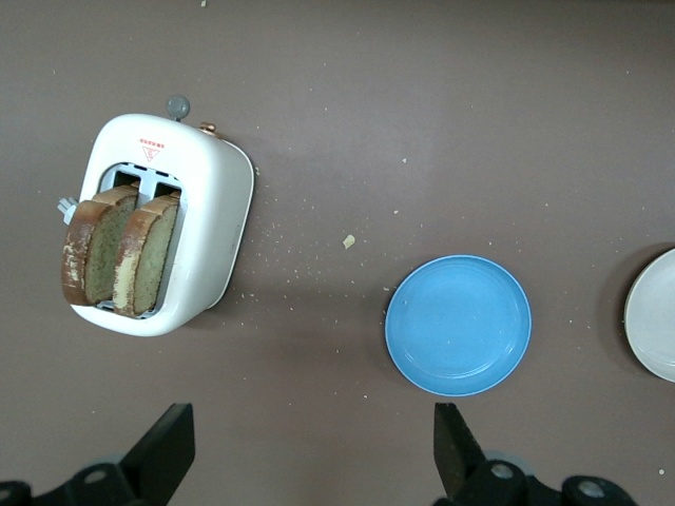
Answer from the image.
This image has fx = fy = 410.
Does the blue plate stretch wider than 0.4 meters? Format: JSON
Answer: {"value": false}
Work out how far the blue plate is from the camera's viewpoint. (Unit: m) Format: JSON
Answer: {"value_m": 0.57}
